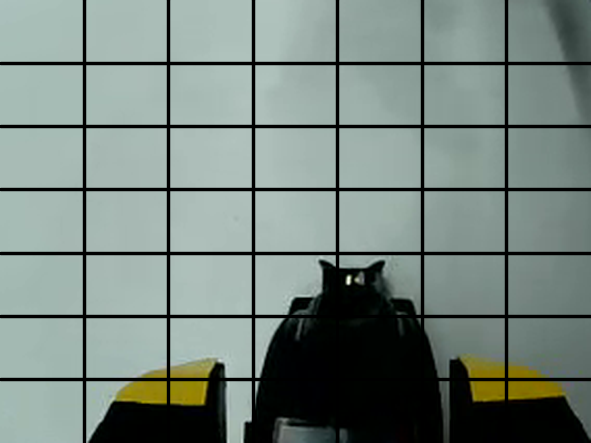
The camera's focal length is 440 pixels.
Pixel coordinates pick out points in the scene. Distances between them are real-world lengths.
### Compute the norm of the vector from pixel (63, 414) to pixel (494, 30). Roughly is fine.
304 mm.

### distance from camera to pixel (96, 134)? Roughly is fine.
224 mm.

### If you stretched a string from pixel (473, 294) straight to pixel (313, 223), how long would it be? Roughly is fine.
74 mm.

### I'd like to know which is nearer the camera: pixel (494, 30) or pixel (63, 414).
Pixel (63, 414).

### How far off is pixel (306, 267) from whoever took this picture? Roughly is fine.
185 mm.

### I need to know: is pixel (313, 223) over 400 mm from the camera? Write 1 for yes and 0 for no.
0

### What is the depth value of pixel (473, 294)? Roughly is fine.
172 mm.

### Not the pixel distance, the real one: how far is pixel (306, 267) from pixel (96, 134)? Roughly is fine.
137 mm.

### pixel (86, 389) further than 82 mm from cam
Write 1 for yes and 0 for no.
1

